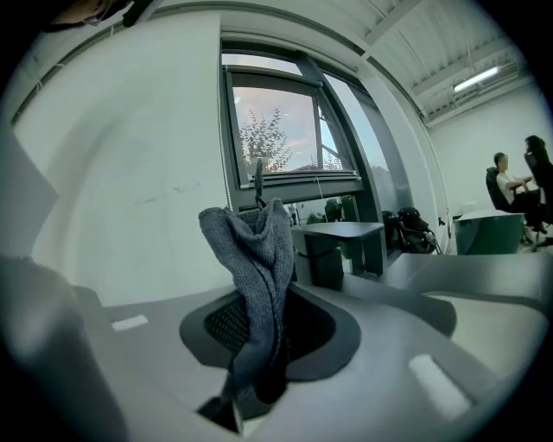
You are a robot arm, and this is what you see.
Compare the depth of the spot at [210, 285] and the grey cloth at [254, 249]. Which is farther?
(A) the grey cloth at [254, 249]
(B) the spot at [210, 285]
B

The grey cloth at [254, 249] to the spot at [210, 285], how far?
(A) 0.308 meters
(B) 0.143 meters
B

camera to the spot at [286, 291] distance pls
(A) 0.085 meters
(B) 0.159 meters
A

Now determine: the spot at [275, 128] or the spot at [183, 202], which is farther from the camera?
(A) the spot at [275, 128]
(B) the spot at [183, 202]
A

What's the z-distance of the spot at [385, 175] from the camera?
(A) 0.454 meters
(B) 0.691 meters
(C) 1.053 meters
C

